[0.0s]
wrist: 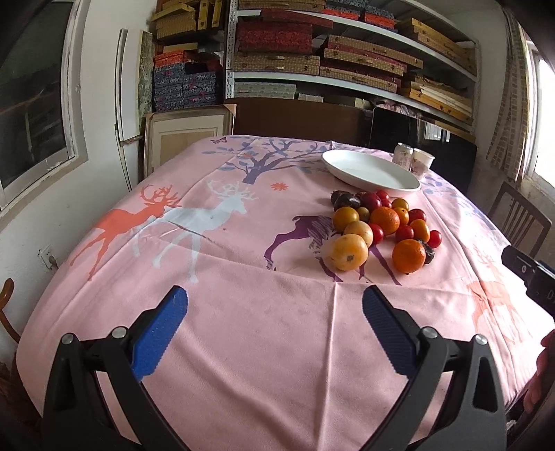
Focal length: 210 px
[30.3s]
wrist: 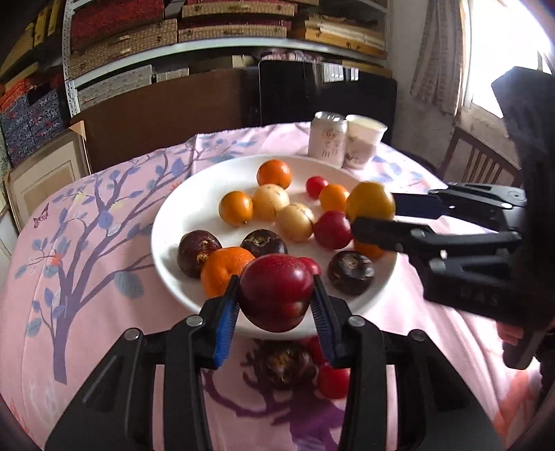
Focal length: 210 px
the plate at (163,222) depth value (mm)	202
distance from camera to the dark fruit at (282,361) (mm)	123
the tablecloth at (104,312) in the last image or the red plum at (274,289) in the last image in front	red plum
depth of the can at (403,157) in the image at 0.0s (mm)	530
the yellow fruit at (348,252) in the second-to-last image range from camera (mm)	221
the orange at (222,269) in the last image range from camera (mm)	144
